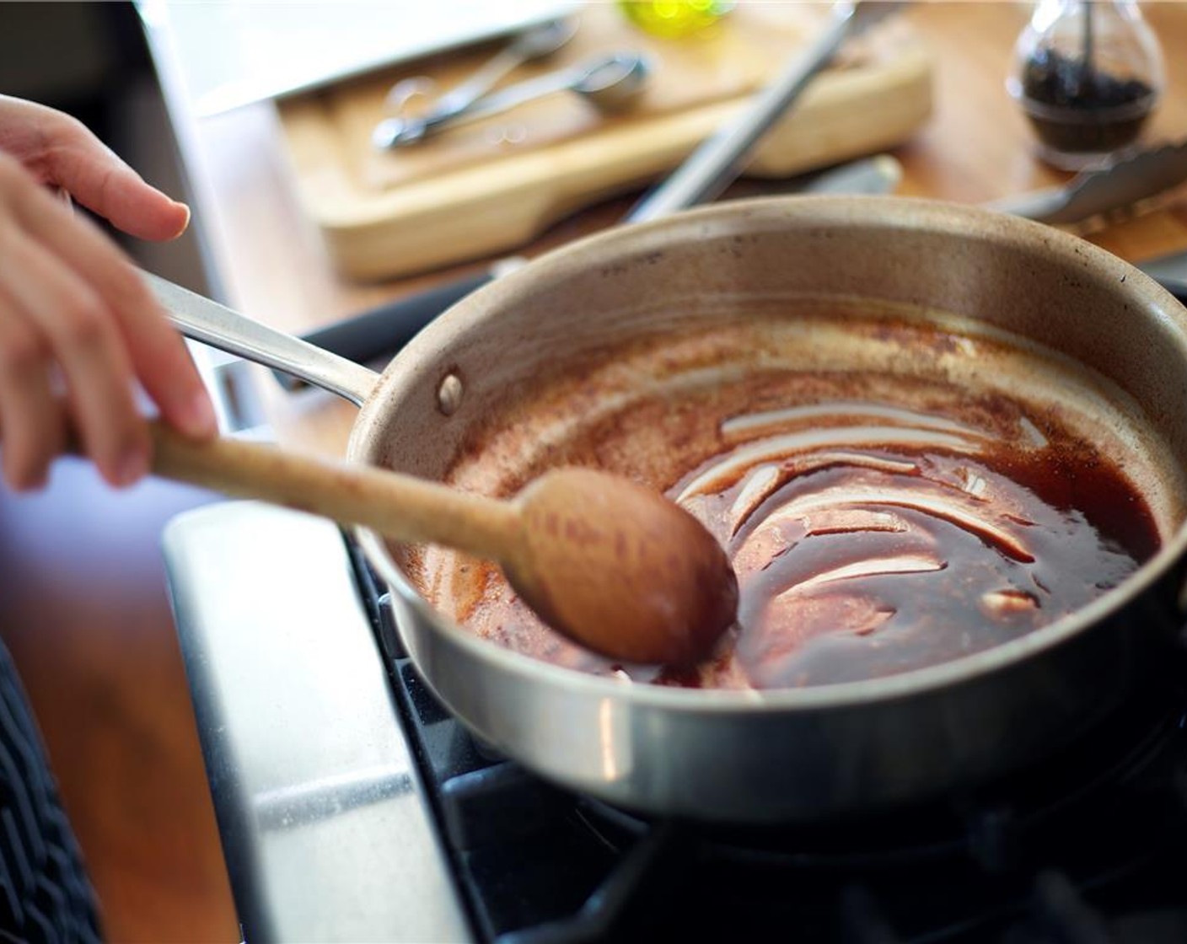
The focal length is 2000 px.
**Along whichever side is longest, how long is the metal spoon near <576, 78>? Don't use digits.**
fourteen centimetres

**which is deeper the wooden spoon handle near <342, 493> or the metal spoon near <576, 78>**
the metal spoon

